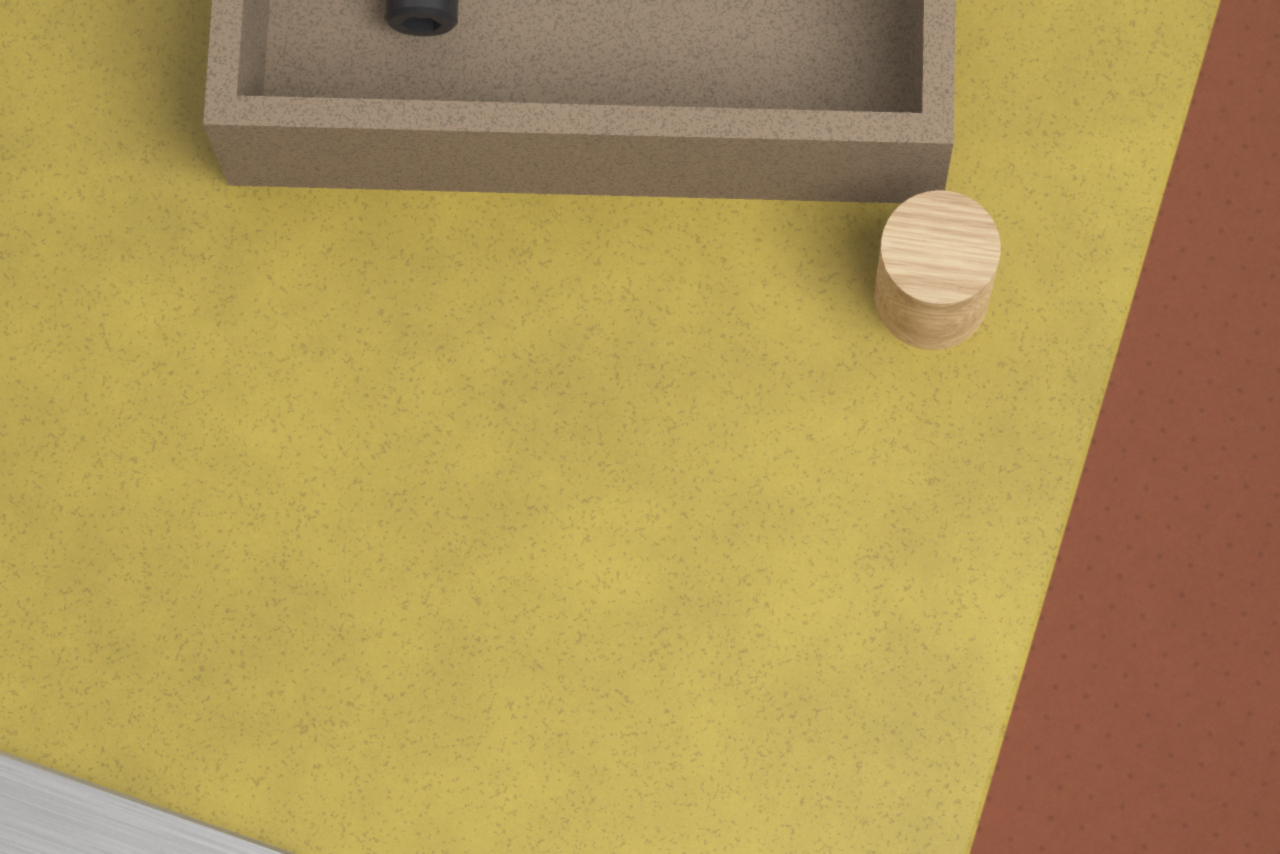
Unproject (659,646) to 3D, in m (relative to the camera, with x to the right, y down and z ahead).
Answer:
(0.008, 0.089, 1.437)

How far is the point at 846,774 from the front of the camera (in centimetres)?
142.2

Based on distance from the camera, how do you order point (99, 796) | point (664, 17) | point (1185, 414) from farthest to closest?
point (1185, 414)
point (664, 17)
point (99, 796)

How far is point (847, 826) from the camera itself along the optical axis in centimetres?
141.7

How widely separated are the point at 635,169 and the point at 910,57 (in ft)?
0.439

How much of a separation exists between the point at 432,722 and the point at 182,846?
0.111 metres

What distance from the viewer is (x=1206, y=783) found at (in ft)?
7.742

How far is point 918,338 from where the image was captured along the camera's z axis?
145.5cm

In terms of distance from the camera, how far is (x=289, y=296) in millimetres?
1480

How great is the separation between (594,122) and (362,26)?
5.63 inches

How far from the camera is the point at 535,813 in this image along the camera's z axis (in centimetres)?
142.1

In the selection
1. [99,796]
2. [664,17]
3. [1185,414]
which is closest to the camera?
[99,796]

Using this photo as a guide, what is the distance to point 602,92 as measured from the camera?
149.7 centimetres

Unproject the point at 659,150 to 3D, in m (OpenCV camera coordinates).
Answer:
(0.008, -0.112, 1.432)

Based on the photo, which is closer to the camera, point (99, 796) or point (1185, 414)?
point (99, 796)

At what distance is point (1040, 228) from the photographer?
148.0 centimetres

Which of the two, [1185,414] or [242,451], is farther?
[1185,414]

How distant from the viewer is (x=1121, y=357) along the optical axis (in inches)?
95.99

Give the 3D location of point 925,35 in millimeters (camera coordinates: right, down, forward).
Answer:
(115, -157, 1424)

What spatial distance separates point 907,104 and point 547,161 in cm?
15.9

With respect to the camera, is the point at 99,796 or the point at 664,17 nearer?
the point at 99,796

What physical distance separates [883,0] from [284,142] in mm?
265

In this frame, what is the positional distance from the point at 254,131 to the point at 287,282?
80 millimetres
